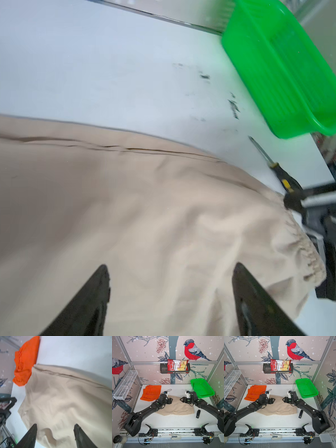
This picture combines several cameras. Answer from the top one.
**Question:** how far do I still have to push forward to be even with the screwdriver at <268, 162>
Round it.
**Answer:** The gripper's remaining advance to be level with the screwdriver at <268, 162> is 31 cm.

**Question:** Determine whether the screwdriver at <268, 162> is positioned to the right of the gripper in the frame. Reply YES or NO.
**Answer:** YES

